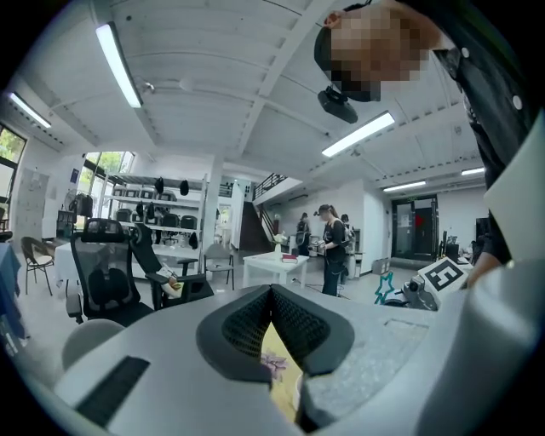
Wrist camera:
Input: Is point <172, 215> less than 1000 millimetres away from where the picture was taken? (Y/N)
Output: N.
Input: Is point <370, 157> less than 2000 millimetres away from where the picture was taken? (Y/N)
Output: N.
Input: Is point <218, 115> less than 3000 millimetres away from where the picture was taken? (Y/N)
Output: Y.
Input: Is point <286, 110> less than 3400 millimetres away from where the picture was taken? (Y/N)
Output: Y.
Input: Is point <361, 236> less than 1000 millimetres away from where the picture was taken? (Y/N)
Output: N.
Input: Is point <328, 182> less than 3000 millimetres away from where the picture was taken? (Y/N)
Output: N.
